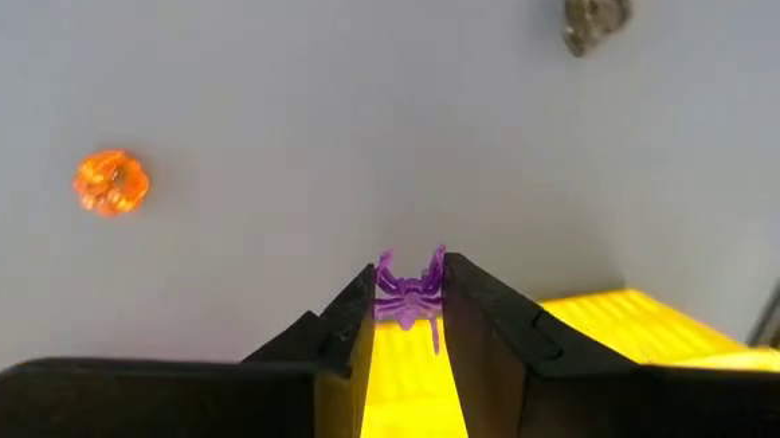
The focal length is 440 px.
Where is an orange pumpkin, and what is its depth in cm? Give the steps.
Pixel: (109, 179)
Edge pixels: (75, 191), (147, 173)
Apparent size = √((147 − 75)² + (191 − 173)²) = 74 px
Real size ≈ 2.6 cm
Distance from the camera = focal length × real size ÷ apparent size = 440 × 2.6 ÷ 74 = 15.5 cm
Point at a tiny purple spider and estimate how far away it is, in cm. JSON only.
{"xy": [406, 292], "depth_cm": 10.5}
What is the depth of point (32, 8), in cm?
13.9
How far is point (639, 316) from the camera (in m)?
0.17
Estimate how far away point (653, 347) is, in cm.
15.1
